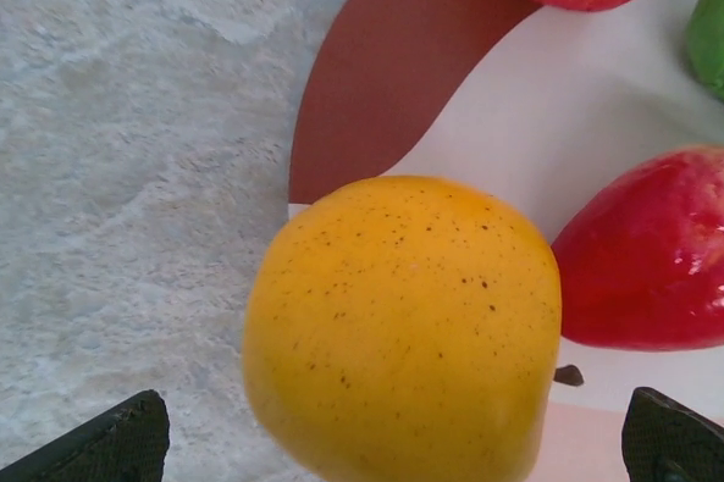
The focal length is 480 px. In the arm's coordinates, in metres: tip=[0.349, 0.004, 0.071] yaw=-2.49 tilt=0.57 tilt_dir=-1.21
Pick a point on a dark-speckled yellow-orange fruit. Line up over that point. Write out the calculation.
Dark-speckled yellow-orange fruit: pixel (403, 341)
Spot straight below the gripper: (395, 415)
Gap right in the picture ~ 0.001 m
Gap up in the picture ~ 0.016 m
Picture right, in the arm's axes = (cos(yaw), sin(yaw)) = (cos(-2.49), sin(-2.49)) = (-0.795, -0.606)
Picture up, in the arm's axes = (-sin(yaw), cos(yaw)) = (0.606, -0.795)
Move = gap right * picture right + gap up * picture up = 0.001 * (-0.795, -0.606) + 0.016 * (0.606, -0.795) = (0.009, -0.013) m
Goal = tip + move = (0.349, 0.004) + (0.009, -0.013) = (0.358, -0.009) m
Length of the move = sqrt(0.009**2 + (-0.013)**2) = 0.016 m
Lined up to begin with (within 0.02 m)? 0.016 < 0.02, so yes
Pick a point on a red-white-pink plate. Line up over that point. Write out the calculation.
Red-white-pink plate: pixel (574, 103)
Spot straight below the gripper: (395, 415)
Gap right in the picture ~ 0.079 m
Gap up in the picture ~ 0.092 m
Picture right, in the arm's axes = (cos(yaw), sin(yaw)) = (cos(-2.49), sin(-2.49)) = (-0.795, -0.606)
Picture up, in the arm's axes = (-sin(yaw), cos(yaw)) = (0.606, -0.795)
Move = gap right * picture right + gap up * picture up = 0.079 * (-0.795, -0.606) + 0.092 * (0.606, -0.795) = (-0.007, -0.121) m
Goal = tip + move = (0.349, 0.004) + (-0.007, -0.121) = (0.342, -0.117) m
Length of the move = sqrt((-0.007)**2 + (-0.121)**2) = 0.121 m
Lined up to begin with (within 0.02 m)? 0.121 >= 0.02, so no
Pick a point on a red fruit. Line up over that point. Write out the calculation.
Red fruit: pixel (672, 262)
Spot straight below the gripper: (395, 415)
Gap right in the picture ~ 0.080 m
Gap up in the picture ~ 0.032 m
Picture right, in the arm's axes = (cos(yaw), sin(yaw)) = (cos(-2.49), sin(-2.49)) = (-0.795, -0.606)
Picture up, in the arm's axes = (-sin(yaw), cos(yaw)) = (0.606, -0.795)
Move = gap right * picture right + gap up * picture up = 0.080 * (-0.795, -0.606) + 0.032 * (0.606, -0.795) = (-0.044, -0.074) m
Goal = tip + move = (0.349, 0.004) + (-0.044, -0.074) = (0.305, -0.070) m
Length of the move = sqrt((-0.044)**2 + (-0.074)**2) = 0.086 m
Lined up to begin with (within 0.02 m)? 0.086 >= 0.02, so no
